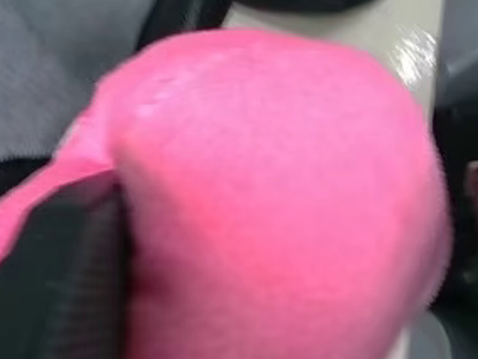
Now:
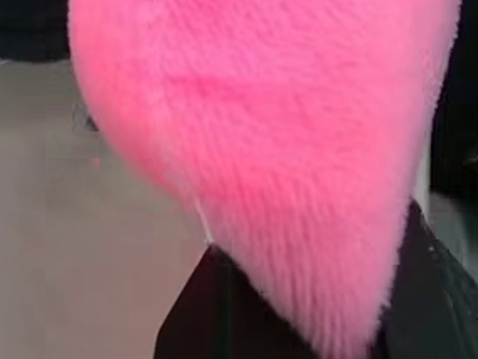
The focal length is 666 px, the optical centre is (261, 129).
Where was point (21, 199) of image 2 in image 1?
hidden
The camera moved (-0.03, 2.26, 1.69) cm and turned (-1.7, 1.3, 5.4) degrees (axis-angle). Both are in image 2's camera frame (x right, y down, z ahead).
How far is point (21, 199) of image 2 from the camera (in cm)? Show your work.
Match in image 1: hidden, so can't triangulate
Depth ≈ 13.2 cm
